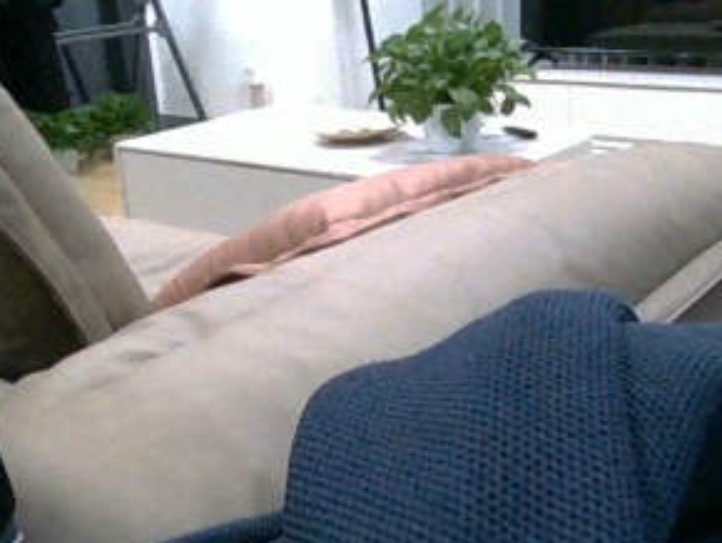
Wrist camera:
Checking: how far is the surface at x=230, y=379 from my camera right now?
0.589 m
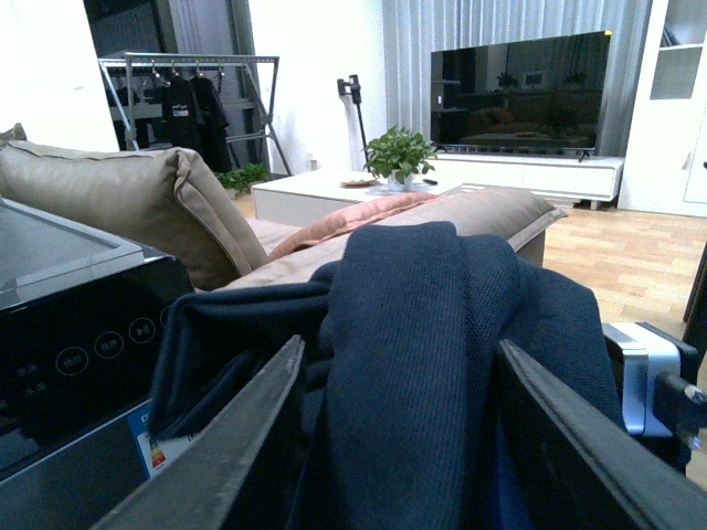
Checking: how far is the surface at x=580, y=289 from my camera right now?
0.127 m
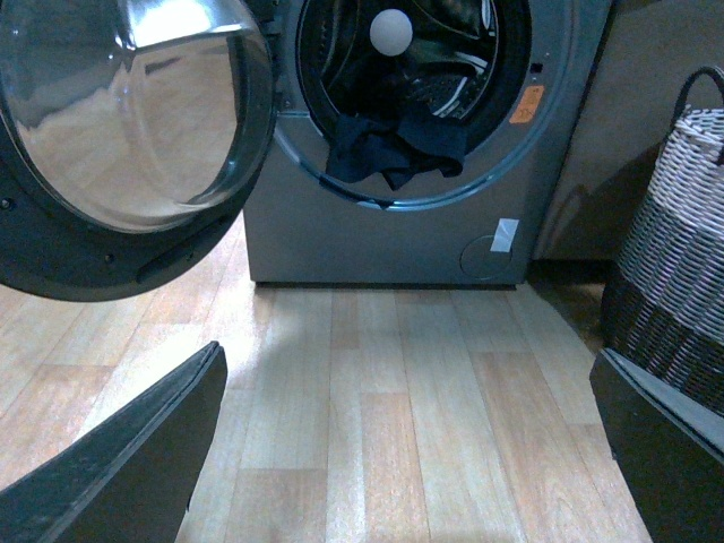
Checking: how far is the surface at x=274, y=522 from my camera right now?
0.591 m
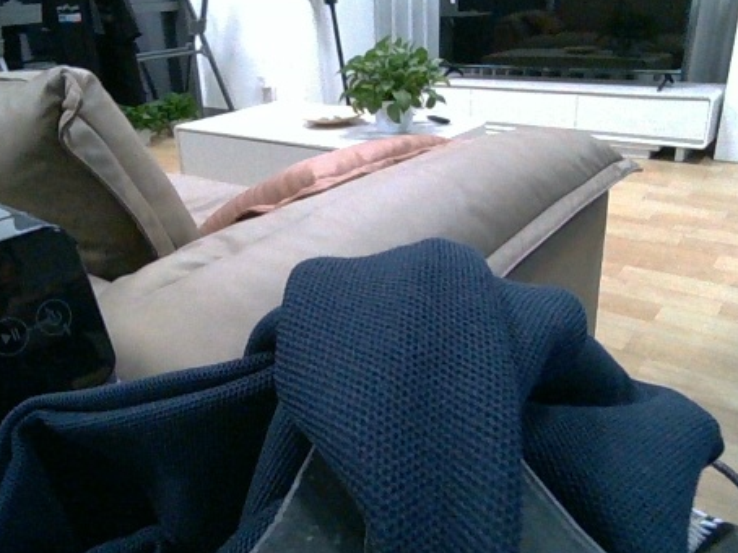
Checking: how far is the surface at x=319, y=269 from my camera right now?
0.091 m
